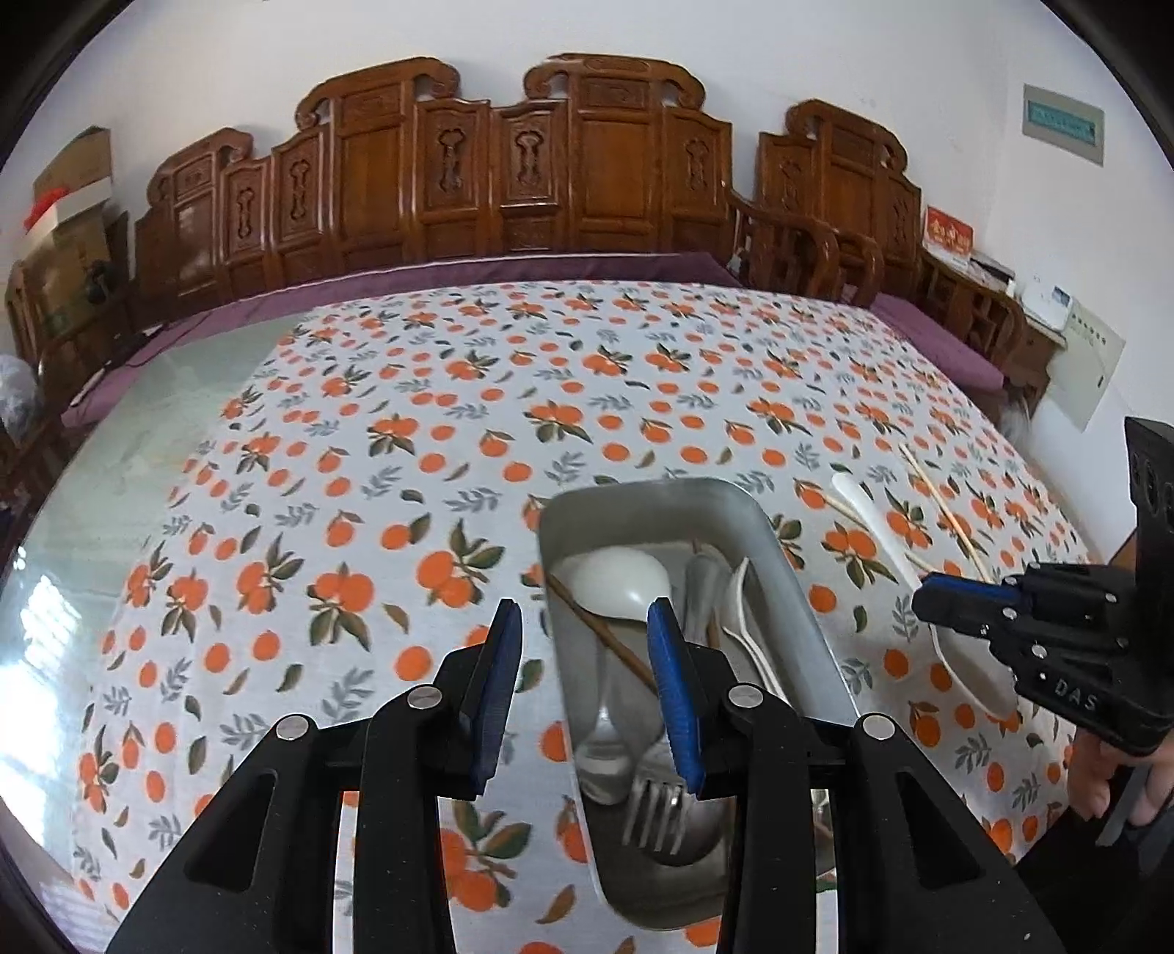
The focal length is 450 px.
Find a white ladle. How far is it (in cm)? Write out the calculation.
Position in the image: (617, 580)
Edges: (556, 575), (671, 589)
Span in the image = √((671 - 556)² + (589 - 575)²) = 116 px
Physical span ≈ 6.6 cm
Distance = focal length × physical span / span in the image = 450 × 6.6 / 116 = 25.6 cm
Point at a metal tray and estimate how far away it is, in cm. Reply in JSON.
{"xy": [793, 580], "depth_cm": 20.8}
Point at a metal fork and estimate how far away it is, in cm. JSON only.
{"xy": [657, 772], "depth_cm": 17.8}
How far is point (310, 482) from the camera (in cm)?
31.0
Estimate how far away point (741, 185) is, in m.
1.11
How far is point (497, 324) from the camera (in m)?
0.51
